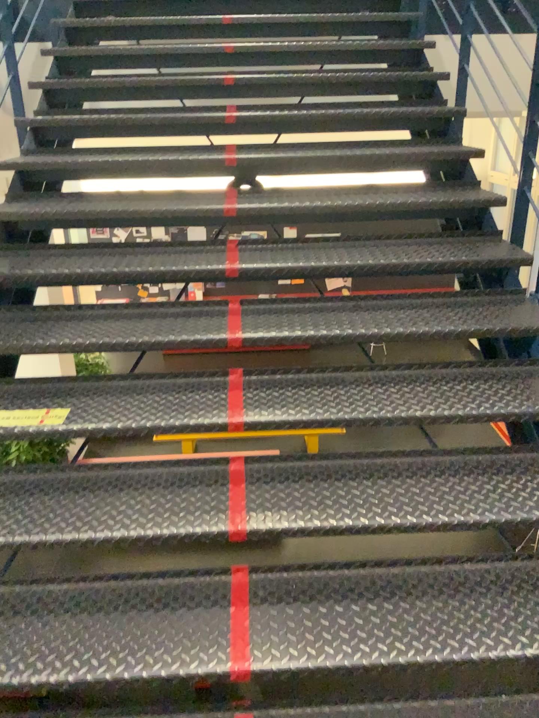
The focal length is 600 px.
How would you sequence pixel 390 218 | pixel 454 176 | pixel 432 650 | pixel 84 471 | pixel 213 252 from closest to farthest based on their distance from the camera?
pixel 432 650 → pixel 84 471 → pixel 213 252 → pixel 390 218 → pixel 454 176

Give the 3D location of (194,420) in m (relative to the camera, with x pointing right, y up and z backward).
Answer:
(-0.23, -0.22, -1.85)

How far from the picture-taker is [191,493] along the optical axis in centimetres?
176

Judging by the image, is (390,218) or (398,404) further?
(390,218)

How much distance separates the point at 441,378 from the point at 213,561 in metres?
0.96

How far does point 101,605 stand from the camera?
5.25 feet

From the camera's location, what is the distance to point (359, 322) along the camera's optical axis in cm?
214

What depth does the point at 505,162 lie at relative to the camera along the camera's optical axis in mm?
2592

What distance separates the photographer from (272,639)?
4.84ft

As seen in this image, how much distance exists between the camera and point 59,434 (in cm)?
186

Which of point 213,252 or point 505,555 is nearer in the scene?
point 505,555

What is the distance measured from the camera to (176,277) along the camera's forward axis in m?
2.30

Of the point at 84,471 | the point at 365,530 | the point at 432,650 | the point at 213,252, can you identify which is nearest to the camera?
the point at 432,650

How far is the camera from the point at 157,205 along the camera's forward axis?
2.59 meters

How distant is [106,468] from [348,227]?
1.40 meters

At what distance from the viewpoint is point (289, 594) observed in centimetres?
161

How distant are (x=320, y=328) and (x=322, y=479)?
573 millimetres

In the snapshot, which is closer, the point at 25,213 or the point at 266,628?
the point at 266,628

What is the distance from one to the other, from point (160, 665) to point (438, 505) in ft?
2.80

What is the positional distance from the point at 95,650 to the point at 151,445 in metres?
0.60

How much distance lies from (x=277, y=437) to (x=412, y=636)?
0.67 m

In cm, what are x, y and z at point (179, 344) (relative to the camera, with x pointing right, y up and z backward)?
(-32, 2, -216)

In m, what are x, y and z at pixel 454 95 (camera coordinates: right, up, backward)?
(0.96, 1.32, -3.09)
